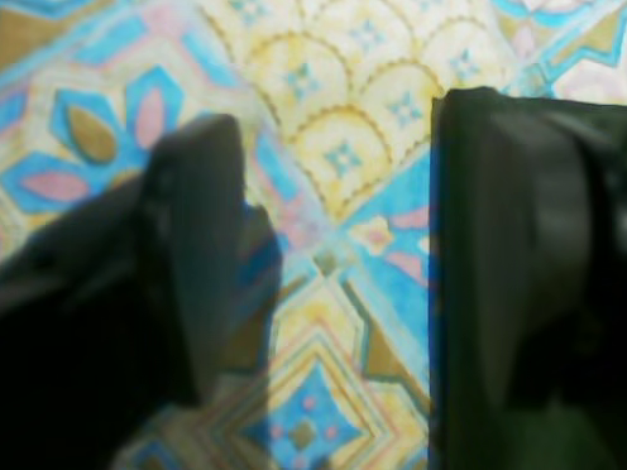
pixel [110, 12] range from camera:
20 cm.
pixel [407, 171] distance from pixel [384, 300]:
4 cm.
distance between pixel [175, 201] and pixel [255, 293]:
13 cm.
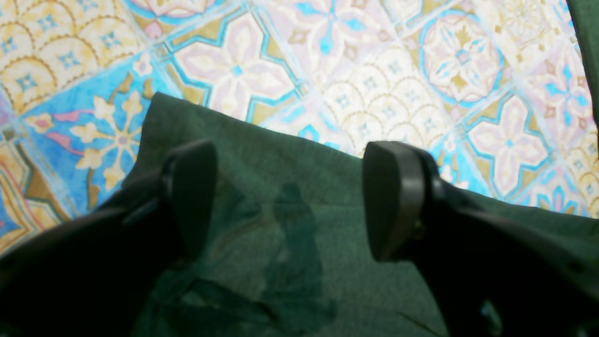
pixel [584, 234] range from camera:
25 cm.
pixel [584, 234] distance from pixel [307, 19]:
31 cm.
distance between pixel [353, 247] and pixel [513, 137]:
19 cm.
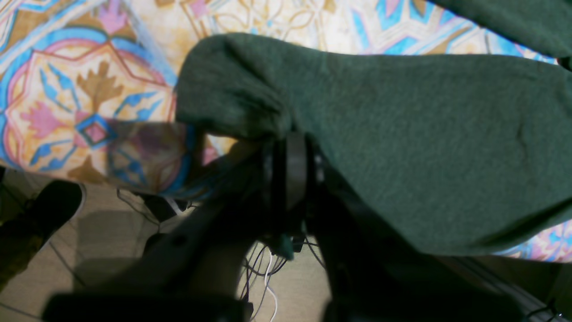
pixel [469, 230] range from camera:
16 cm.
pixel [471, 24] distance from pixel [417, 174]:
10 cm.
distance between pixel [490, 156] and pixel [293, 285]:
108 cm.
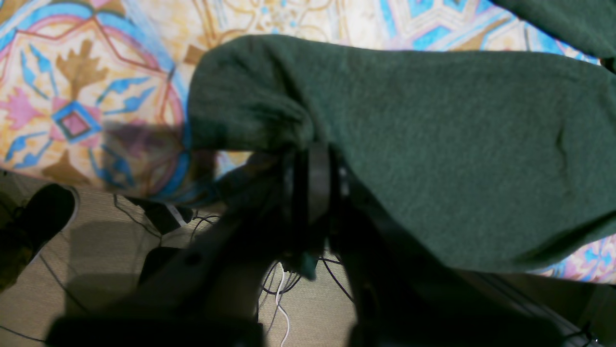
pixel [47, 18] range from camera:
9 cm.
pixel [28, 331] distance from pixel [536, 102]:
139 cm.
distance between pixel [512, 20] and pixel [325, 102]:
12 cm.
